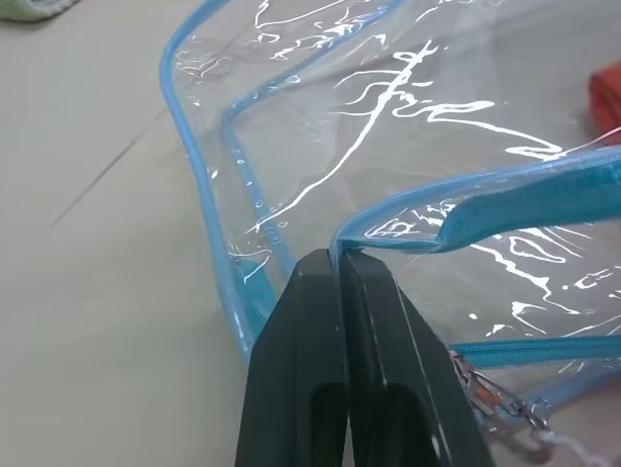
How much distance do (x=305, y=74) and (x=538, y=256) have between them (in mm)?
149

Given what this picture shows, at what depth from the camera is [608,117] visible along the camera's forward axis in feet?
0.475

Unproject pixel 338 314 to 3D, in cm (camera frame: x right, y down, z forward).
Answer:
(0.5, 1.4, 6.7)

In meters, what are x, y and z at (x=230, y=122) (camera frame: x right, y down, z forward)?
(-0.042, -0.058, 0.210)

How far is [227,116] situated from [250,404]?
182 mm

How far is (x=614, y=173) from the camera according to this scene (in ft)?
0.231

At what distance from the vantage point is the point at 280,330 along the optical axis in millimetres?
66

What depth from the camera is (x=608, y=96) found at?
14.3cm

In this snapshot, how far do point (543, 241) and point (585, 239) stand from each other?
0.012 meters

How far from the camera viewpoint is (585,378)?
0.095 m

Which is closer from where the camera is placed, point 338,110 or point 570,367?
point 570,367

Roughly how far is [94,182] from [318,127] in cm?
13.2

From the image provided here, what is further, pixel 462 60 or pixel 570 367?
pixel 462 60

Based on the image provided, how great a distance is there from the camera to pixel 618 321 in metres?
0.104

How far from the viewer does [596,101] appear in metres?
0.150

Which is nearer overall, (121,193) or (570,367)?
(570,367)

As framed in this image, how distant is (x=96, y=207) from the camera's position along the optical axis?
0.688ft

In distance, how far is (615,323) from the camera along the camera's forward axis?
0.341 feet

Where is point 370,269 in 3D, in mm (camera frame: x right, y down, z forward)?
(12, 7, 77)

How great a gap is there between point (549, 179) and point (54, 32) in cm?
40.9

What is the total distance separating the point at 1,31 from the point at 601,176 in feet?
1.378
